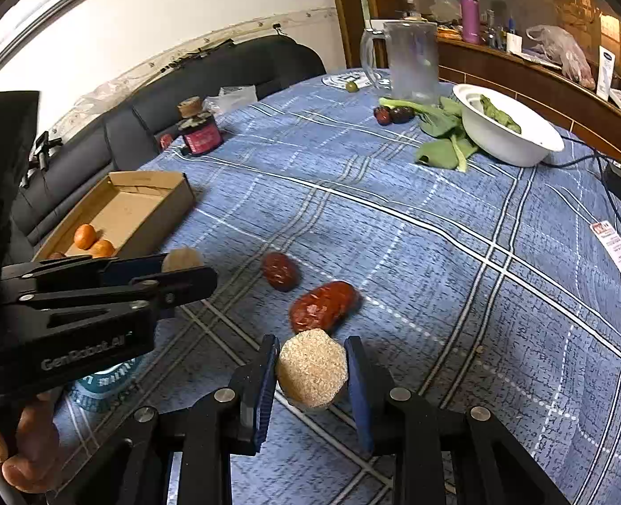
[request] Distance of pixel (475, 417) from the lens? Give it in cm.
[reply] 5.8 centimetres
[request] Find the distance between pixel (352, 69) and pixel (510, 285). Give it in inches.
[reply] 25.3 inches
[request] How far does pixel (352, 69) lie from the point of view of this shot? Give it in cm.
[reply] 57.4 centimetres
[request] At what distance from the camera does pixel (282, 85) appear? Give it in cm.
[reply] 110.8 centimetres
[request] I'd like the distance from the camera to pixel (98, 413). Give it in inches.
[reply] 5.5 inches
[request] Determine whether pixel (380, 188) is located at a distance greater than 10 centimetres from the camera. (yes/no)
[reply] Yes
